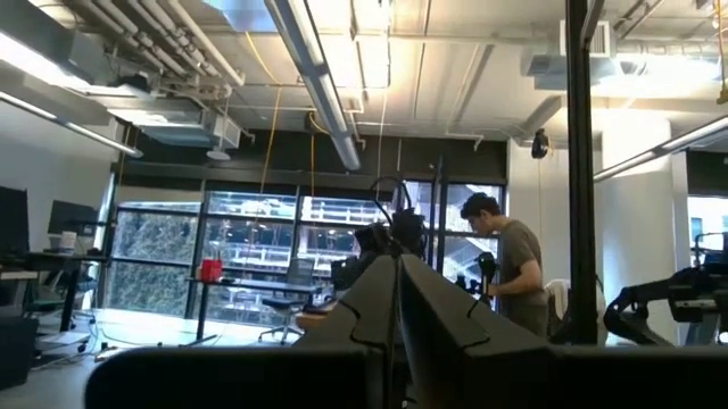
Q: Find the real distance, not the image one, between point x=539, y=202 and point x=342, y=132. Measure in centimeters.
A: 224.1 centimeters
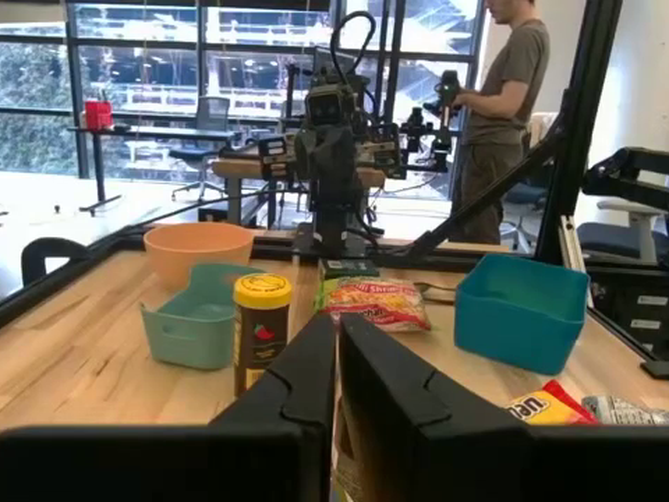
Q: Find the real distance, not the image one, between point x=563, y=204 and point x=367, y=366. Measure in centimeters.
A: 73.0 centimeters
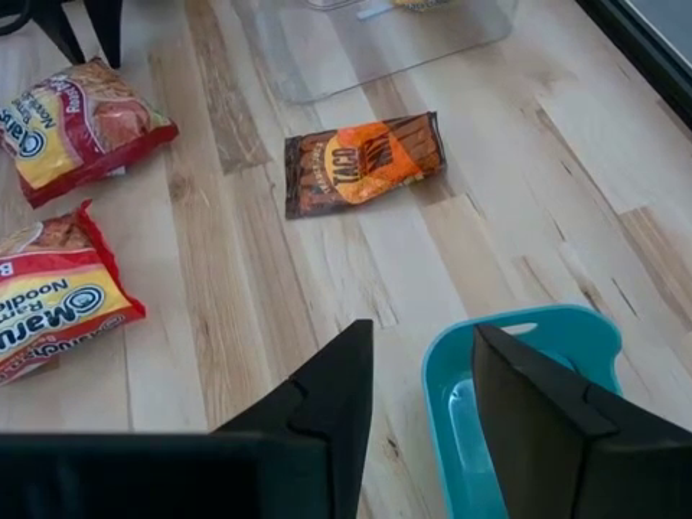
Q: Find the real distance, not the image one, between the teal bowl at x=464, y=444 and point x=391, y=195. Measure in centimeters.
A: 18.1 centimeters
